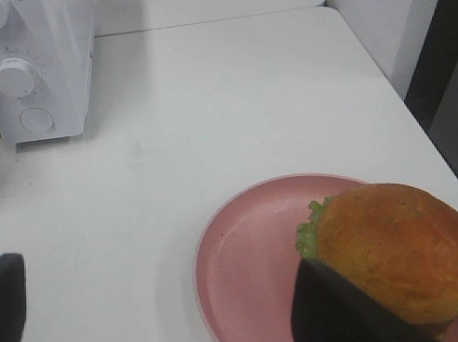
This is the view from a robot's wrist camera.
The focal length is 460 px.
Prompt: How far ahead, along the approach direction, is the pink plate at 246,269 from the gripper fingers? (in m) A rough figure will do.
Response: About 0.23 m

Prompt: Where is the pink plate at 246,269 left-right relative to the gripper fingers, and how far? (in m) A rough figure will do.
Response: Right 0.07 m

Prompt: how far is the burger at 390,246 off the gripper centerline, left or right? (in m) A rough figure will do.
Response: Right 0.13 m

